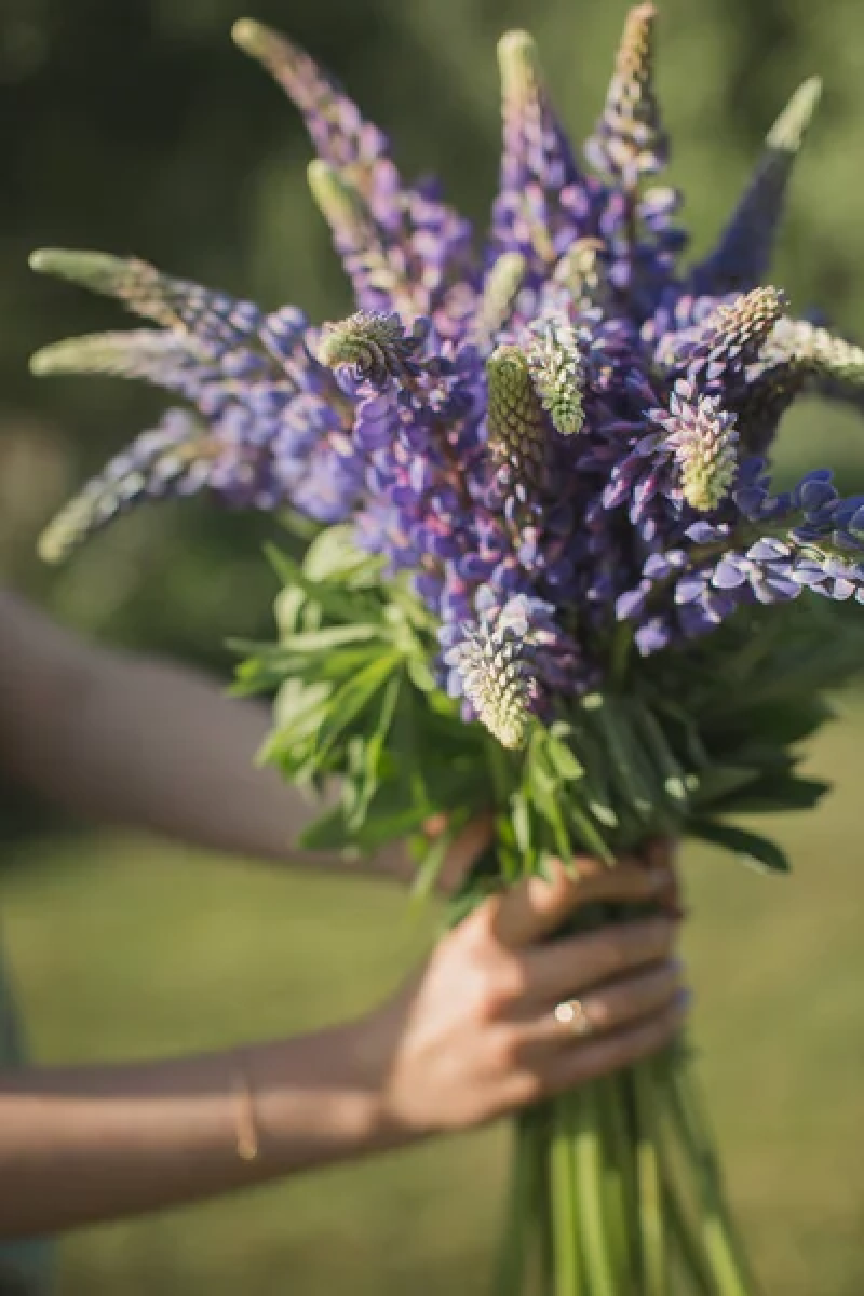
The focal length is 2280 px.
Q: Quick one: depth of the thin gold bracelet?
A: roughly 105.2 centimeters
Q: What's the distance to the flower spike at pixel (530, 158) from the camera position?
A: roughly 100.5 centimeters
